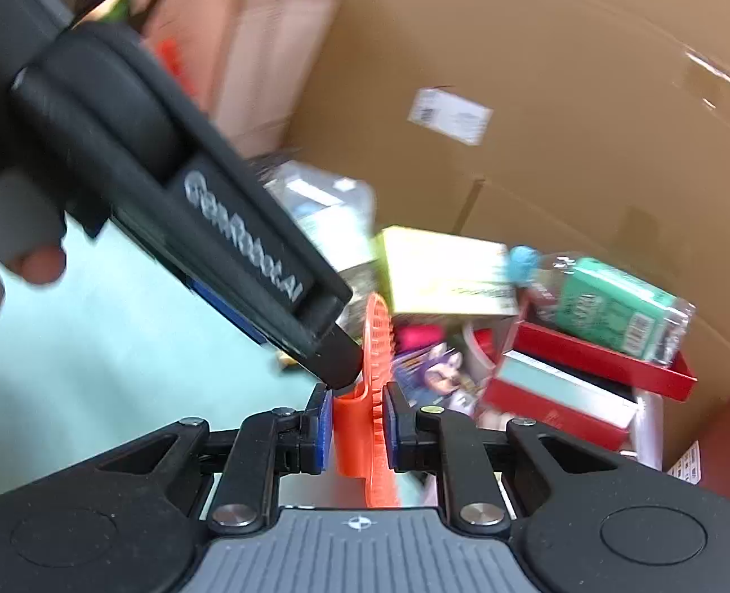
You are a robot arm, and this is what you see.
Operator: Estimate depth: the strap seen at (368, 421). Answer in inches. Just the number.
Robot: 5.1
Operator: Estimate depth: the spot at pixel (479, 527). Answer in inches. Just the number.
Robot: 2.2
Operator: Estimate depth: the spot at pixel (464, 476). Answer in inches. Just the number.
Robot: 2.8
Operator: Estimate depth: the spot at pixel (417, 344). Answer in inches. Just the number.
Robot: 12.3
Operator: Estimate depth: the spot at pixel (249, 511). Answer in inches. Just the number.
Robot: 2.3
Operator: Estimate depth: the spot at pixel (537, 349). Answer in inches. Just the number.
Robot: 10.0
Operator: what is distance of the spot at pixel (471, 343) to the camera
Answer in inches. Just the number.
Robot: 12.4
